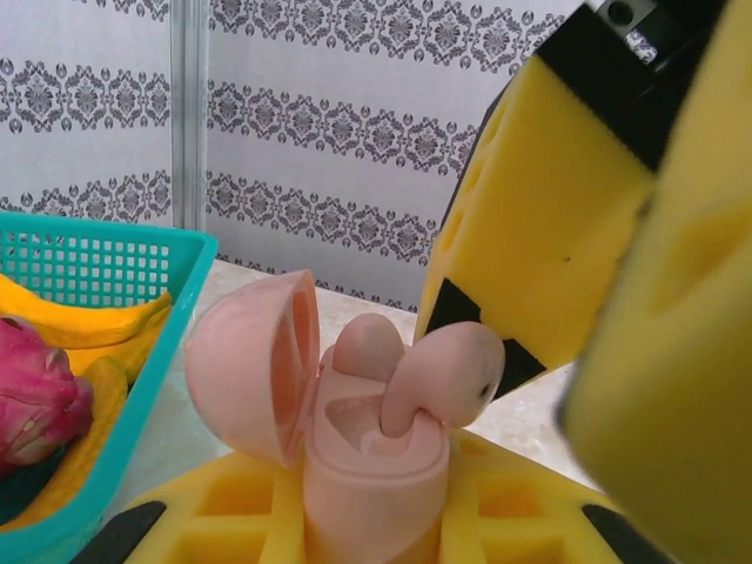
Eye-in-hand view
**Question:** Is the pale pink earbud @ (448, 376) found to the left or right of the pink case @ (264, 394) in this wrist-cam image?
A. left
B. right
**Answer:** B. right

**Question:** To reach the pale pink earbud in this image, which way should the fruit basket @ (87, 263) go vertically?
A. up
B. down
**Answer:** B. down

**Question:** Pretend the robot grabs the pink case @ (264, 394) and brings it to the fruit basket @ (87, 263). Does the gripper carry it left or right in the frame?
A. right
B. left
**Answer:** B. left

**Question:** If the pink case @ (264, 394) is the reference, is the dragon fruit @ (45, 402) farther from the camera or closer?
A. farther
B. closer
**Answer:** A. farther

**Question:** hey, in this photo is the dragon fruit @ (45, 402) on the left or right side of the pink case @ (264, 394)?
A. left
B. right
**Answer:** A. left

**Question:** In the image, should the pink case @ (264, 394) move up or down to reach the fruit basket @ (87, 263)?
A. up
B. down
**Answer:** A. up

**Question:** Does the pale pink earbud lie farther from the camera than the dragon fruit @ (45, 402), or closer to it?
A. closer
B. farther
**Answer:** A. closer

